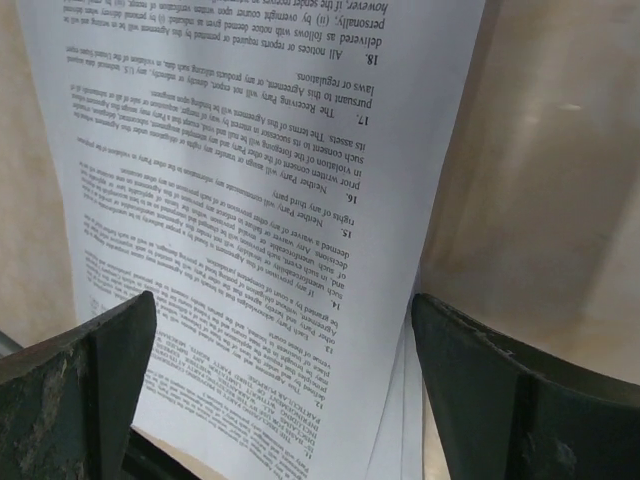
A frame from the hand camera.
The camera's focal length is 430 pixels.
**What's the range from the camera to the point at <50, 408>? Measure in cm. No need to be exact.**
Looks like 8 cm.

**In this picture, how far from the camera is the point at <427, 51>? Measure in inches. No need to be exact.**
5 in from the camera.

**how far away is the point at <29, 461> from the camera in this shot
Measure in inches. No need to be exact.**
Somewhere near 3 in.

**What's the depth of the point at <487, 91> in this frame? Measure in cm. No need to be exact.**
Roughly 12 cm from the viewpoint.

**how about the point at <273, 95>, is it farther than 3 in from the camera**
Yes

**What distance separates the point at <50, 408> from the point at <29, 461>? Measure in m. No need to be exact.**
That's roughly 0.01 m.

